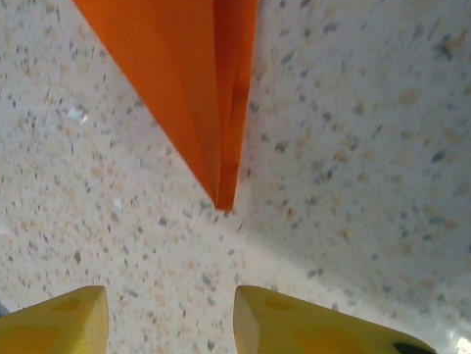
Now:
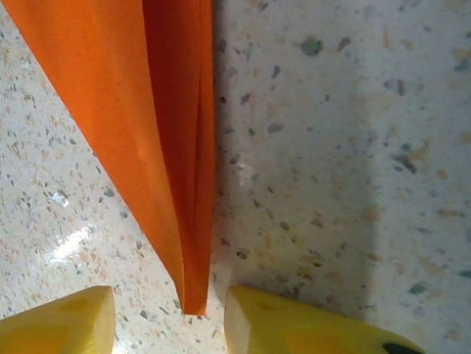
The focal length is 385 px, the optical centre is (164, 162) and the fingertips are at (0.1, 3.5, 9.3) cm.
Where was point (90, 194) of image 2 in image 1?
[117, 106]
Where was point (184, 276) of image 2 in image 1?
[220, 172]
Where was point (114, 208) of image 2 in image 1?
[143, 117]
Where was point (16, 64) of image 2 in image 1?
out of view
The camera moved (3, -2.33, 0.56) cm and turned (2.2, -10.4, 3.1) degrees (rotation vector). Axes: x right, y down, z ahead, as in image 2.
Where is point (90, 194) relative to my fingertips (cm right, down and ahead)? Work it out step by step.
In image 1: (117, 106)
Lens distortion: small
With the camera's turn undone = (117, 106) rotated by (-2.2, 10.4, -3.1) degrees = (185, 122)
Disparity in x = 185 - 90 = 95 px
Pixels from centre = 185 - 164 = 21 px
Depth = (focal length · move right - pixels from centre · move ahead) / disparity = (385 · 3 - 21 · 0.56) / 95 = (1155 - 11.76) / 95 = 1143.24 / 95 = 12.0 cm
Right of the camera = (x - centre x) · depth / focal length = (90 - 164) · 12.0 / 385 = -2.3 cm
Down from the camera = (y - centre y) · depth / focal length = (194 - 162) · 12.0 / 385 = 1.0 cm
Offset = (right, down, depth) - fingertips = (-2.3, 1.0, 12.0) - (0.1, 3.5, 9.3) = (-2.4, -2.5, 2.7) cm
Between the fingers? no
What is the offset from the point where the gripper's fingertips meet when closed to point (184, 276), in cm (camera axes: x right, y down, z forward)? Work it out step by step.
In image 1: (220, 172)
Lens distortion: small
With the camera's turn undone = (220, 172) rotated by (-2.2, 10.4, -3.1) degrees = (295, 182)
Disparity in x = 295 - 184 = 111 px
Pixels from centre = 295 - 164 = 131 px
Depth = (focal length · move right - pixels from centre · move ahead) / disparity = (385 · 3 - 131 · 0.56) / 111 = (1155 - 73.36) / 111 = 1081.64 / 111 = 9.7 cm
Right of the camera = (x - centre x) · depth / focal length = (184 - 164) · 9.7 / 385 = 0.5 cm
Down from the camera = (y - centre y) · depth / focal length = (276 - 162) · 9.7 / 385 = 2.9 cm
Offset = (right, down, depth) - fingertips = (0.5, 2.9, 9.7) - (0.1, 3.5, 9.3) = (0.4, -0.6, 0.4) cm
Between the fingers? maybe
